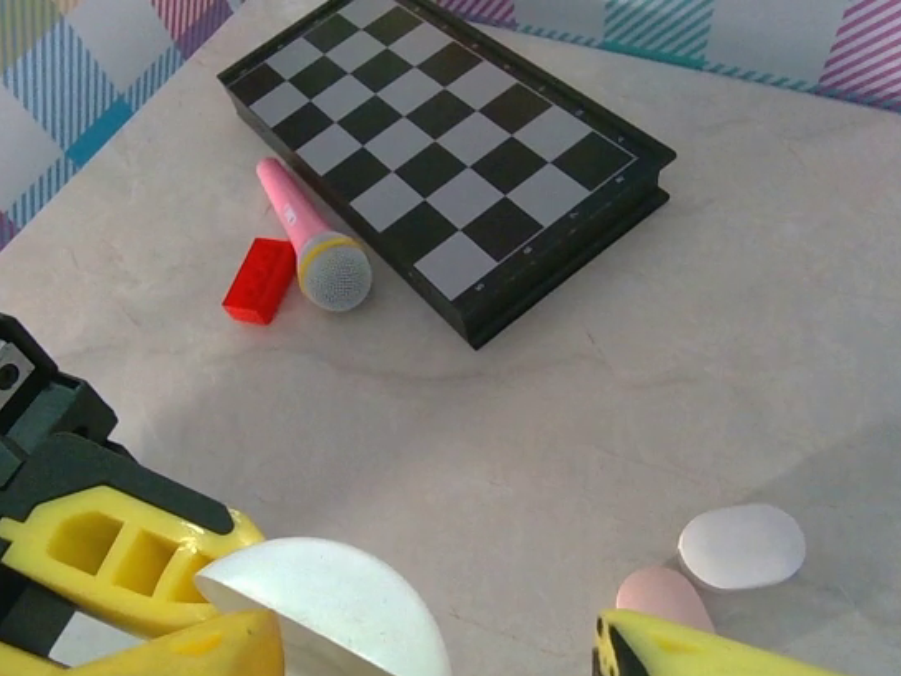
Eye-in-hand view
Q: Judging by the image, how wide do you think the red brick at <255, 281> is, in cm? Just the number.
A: 3.8
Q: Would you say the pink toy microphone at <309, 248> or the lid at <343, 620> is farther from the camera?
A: pink toy microphone
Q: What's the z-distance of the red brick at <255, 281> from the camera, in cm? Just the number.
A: 47.5
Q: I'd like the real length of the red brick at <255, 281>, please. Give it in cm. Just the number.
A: 6.9
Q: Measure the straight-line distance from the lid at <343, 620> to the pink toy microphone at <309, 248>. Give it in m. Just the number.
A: 0.378
